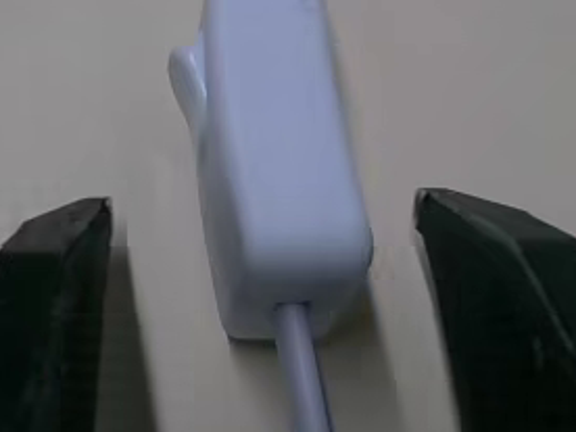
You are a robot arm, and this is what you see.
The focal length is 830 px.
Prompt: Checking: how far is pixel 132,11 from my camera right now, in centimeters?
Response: 12.8 cm

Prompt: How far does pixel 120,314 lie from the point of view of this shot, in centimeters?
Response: 10.6 cm

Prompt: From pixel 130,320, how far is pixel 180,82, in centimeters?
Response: 3.4 cm

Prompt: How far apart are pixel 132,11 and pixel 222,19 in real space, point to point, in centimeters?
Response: 3.3 cm

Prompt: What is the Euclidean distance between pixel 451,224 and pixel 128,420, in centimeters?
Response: 4.5 cm

